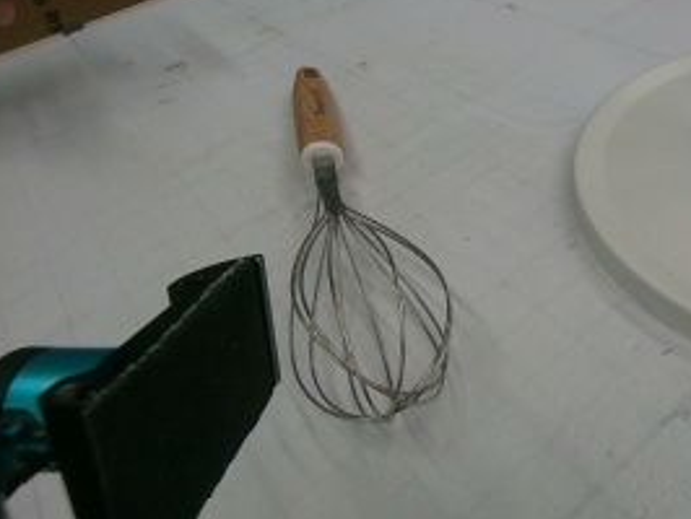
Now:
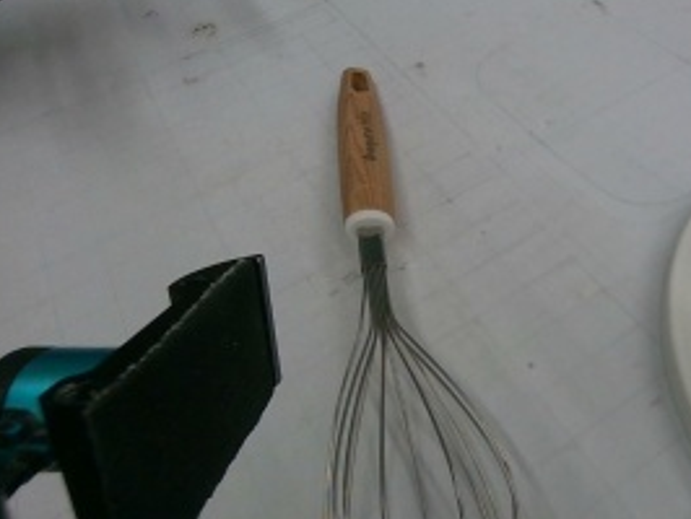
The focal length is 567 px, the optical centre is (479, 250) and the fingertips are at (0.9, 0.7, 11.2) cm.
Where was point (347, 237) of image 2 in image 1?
[304, 168]
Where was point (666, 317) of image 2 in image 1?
[575, 190]
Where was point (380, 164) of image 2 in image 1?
[329, 118]
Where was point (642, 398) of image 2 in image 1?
[561, 245]
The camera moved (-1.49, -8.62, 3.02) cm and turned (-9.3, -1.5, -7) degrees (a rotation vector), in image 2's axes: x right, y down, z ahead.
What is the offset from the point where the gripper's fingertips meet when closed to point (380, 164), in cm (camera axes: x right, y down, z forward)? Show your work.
Same point in image 1: (329, 118)
Lens distortion: small
Without the rotation = (329, 118) rotated by (9.3, 1.5, 7) degrees = (361, 0)
Shift in y = 0 - 164 = -164 px
Pixels from centre = 0 - 250 = -250 px
Depth = (focal length * move down - pixels from centre * move ahead) / shift = (567 * (-8.62) - (-250) * 3.02) / (-164) = (-4887.54 - (-755)) / (-164) = -4132.54 / (-164) = 25.2 cm
Right of the camera = (x - centre x) * depth / focal length = (380 - 479) * 25.2 / 567 = -4.4 cm
Down from the camera = (y - centre y) * depth / focal length = (164 - 250) * 25.2 / 567 = -3.8 cm
Offset = (right, down, depth) - fingertips = (-4.4, -3.8, 25.2) - (0.9, 0.7, 11.2) = (-5.3, -4.5, 14.0) cm
Between the fingers? no
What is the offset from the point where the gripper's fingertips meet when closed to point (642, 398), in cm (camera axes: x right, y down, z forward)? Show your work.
Same point in image 1: (561, 245)
Lens distortion: small
Without the rotation = (561, 245) rotated by (9.3, 1.5, 7) degrees = (583, 163)
Shift in y = 163 - 398 = -235 px
Pixels from centre = 163 - 250 = -87 px
Depth = (focal length * move down - pixels from centre * move ahead) / shift = (567 * (-8.62) - (-87) * 3.02) / (-235) = (-4887.54 - (-262.74)) / (-235) = -4624.8 / (-235) = 19.7 cm
Right of the camera = (x - centre x) * depth / focal length = (642 - 479) * 19.7 / 567 = 5.7 cm
Down from the camera = (y - centre y) * depth / focal length = (398 - 250) * 19.7 / 567 = 5.1 cm
Offset = (right, down, depth) - fingertips = (5.7, 5.1, 19.7) - (0.9, 0.7, 11.2) = (4.8, 4.4, 8.5) cm
Between the fingers? no
